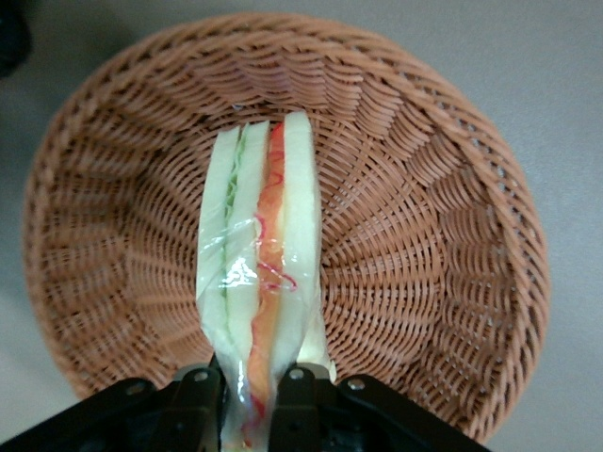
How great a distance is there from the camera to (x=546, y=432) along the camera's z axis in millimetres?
256

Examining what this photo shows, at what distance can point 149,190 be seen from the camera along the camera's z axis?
23.7 cm

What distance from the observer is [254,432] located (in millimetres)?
121

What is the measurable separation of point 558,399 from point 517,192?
17.5cm

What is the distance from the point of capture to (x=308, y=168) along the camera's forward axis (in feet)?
0.516

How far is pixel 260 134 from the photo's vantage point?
0.551ft

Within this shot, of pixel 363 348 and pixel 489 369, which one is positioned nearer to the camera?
pixel 489 369

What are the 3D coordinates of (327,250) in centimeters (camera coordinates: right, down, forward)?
(1.4, 1.2, 22.5)

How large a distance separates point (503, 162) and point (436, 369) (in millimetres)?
134

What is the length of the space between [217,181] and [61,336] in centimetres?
16.7

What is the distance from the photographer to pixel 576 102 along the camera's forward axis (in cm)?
19.8

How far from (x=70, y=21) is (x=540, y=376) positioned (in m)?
0.384

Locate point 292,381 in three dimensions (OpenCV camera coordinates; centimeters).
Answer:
(-0.4, 4.8, 11.5)

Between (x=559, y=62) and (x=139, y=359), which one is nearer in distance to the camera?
(x=559, y=62)

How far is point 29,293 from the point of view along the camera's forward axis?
0.728ft

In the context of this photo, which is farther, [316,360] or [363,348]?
[363,348]

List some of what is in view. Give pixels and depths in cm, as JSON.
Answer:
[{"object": "basket", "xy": [424, 235], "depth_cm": 21.7}]

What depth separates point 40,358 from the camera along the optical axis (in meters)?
0.314
